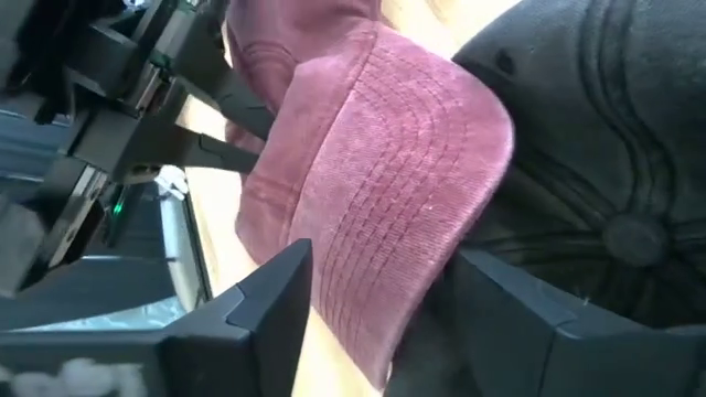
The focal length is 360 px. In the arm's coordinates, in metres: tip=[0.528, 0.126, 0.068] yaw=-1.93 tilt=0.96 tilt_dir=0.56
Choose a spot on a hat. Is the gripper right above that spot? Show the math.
Hat: at (373, 178)
Where the gripper would land: (391, 260)
Gap right in the image ≈ -0.007 m
Gap up in the image ≈ 0.026 m
Image right, in the arm's axes = (cos(yaw), sin(yaw)) = (cos(-1.93), sin(-1.93)) = (-0.352, -0.936)
Image up, in the arm's axes = (-sin(yaw), cos(yaw)) = (0.936, -0.352)
Move = gap right * image right + gap up * image up = -0.007 * (-0.352, -0.936) + 0.026 * (0.936, -0.352) = (0.027, -0.003) m
Target = tip + move = (0.528, 0.126) + (0.027, -0.003) = (0.555, 0.123) m
Distance to move = sqrt(0.027^2 + (-0.003)^2) = 0.027 m
Lined up (within 0.02 m)? 0.027 >= 0.02, so no
